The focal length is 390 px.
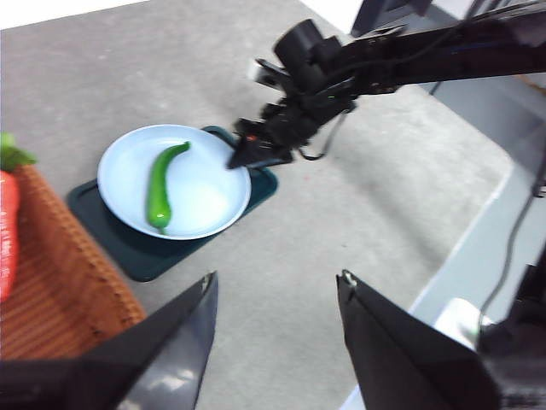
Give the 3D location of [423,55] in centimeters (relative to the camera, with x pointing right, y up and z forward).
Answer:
(15.1, 15.6, 40.7)

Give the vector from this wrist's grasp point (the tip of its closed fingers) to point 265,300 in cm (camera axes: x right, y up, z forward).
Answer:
(-1.7, -9.3, 35.7)

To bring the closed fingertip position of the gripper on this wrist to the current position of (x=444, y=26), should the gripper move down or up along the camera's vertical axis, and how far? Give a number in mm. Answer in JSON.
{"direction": "up", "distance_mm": 207}

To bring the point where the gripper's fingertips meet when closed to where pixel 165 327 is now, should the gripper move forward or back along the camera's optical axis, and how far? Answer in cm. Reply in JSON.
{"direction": "back", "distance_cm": 4.1}

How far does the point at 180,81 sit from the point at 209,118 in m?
0.102

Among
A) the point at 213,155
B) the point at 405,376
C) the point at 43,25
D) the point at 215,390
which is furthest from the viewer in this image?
the point at 43,25

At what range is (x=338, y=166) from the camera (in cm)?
67.0

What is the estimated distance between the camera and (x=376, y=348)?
3.78 inches

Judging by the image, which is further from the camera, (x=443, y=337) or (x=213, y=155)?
(x=213, y=155)

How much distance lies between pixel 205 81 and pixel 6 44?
328mm

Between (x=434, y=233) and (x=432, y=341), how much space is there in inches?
23.25

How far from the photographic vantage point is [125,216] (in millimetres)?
495

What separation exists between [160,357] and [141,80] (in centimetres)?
67.3

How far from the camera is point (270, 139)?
523 millimetres

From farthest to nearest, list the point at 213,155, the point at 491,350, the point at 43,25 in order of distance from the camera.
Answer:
the point at 43,25 → the point at 213,155 → the point at 491,350

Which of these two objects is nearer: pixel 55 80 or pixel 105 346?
pixel 105 346

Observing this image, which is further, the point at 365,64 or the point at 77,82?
the point at 77,82

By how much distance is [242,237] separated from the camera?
21.07 inches

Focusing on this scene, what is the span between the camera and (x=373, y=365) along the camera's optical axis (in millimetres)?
99

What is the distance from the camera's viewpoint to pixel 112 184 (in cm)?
52.5

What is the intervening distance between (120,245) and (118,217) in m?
0.043

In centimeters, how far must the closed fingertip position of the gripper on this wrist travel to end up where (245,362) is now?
34.4

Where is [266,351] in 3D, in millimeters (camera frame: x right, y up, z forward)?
(-15, -170, 453)

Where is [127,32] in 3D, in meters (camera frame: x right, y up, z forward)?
(-0.289, 0.328, 0.742)

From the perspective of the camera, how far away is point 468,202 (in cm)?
70.1

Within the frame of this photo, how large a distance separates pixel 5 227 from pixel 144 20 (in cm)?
53.5

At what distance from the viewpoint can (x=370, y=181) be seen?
0.669m
